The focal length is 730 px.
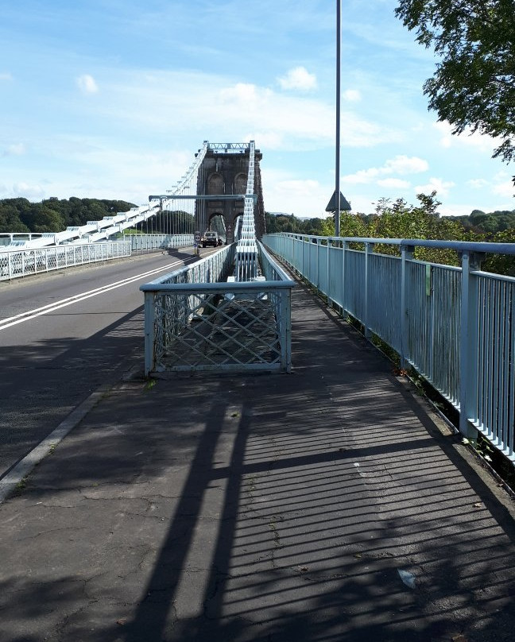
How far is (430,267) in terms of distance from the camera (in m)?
6.53

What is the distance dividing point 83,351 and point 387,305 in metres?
4.38

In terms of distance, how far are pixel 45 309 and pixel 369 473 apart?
12.7 metres

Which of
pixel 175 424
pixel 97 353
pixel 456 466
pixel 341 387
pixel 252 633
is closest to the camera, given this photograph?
pixel 252 633

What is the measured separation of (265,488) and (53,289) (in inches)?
736

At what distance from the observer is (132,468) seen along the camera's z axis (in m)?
4.92

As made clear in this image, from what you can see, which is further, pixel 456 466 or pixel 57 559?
pixel 456 466

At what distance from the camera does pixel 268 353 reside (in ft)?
29.2

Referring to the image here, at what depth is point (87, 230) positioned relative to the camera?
52406mm

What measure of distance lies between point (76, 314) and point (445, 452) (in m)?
11.4

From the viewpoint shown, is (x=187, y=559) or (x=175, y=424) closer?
(x=187, y=559)

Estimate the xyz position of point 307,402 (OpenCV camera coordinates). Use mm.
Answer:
(457, 750, 6727)

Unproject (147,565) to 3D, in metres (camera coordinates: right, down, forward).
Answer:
(-0.52, 1.15, 3.45)

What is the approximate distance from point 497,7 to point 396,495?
12364mm

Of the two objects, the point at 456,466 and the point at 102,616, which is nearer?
the point at 102,616

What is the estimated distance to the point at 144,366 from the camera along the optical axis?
8320mm

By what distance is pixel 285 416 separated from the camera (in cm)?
621

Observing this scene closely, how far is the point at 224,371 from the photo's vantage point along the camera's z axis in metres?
8.23

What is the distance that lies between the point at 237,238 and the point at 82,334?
54263 millimetres

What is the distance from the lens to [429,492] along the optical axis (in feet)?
14.2

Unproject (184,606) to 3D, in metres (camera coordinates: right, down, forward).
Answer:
(-0.30, 1.19, 3.04)

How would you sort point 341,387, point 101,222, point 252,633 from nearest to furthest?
1. point 252,633
2. point 341,387
3. point 101,222

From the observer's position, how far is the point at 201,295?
9359 millimetres
